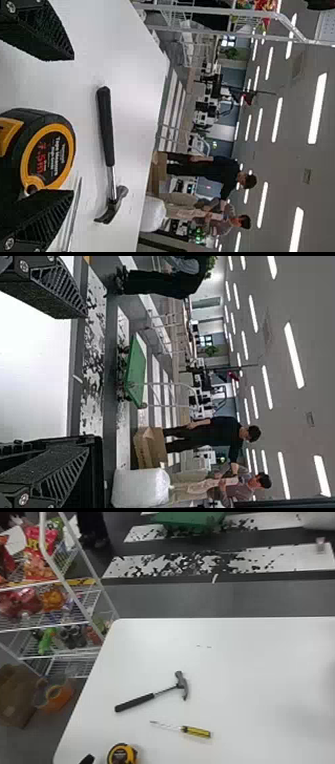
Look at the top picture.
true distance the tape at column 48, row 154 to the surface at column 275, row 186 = 6.34 meters
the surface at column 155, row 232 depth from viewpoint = 2.89 meters
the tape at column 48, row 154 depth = 0.18 meters
